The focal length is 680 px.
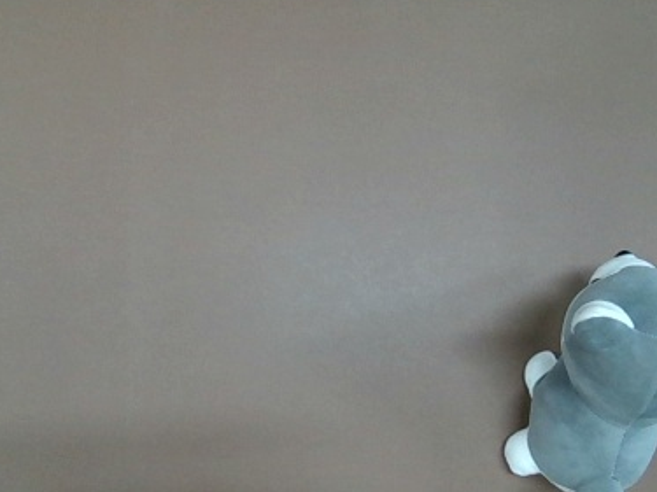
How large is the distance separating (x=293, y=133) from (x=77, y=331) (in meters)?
0.263

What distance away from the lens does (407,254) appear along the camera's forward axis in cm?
62.1

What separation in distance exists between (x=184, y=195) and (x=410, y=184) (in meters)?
0.205

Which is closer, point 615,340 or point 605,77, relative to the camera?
point 615,340

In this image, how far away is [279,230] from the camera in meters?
0.615

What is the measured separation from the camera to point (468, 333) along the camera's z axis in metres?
0.615

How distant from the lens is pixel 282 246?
0.614m

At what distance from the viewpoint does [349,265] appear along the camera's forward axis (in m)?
0.616

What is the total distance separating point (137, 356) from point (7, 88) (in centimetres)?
27.0

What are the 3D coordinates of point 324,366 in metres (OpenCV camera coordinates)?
(-0.003, 0.109, 0.602)

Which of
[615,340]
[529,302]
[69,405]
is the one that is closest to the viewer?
[615,340]

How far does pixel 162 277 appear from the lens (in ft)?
1.975

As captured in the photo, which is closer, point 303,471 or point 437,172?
point 303,471

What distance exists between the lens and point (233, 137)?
62.4 centimetres

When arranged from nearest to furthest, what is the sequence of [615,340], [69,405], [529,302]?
1. [615,340]
2. [69,405]
3. [529,302]

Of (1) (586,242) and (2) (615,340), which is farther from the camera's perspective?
(1) (586,242)

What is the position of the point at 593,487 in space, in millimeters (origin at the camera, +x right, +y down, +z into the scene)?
(207, 189, 521)

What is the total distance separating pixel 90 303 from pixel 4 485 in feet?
0.583

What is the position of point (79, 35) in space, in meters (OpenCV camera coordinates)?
(-0.227, -0.190, 0.626)

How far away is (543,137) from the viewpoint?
2.113 ft

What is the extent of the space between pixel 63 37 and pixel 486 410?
0.511 metres

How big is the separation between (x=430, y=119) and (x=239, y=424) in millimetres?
326

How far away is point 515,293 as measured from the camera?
0.623m
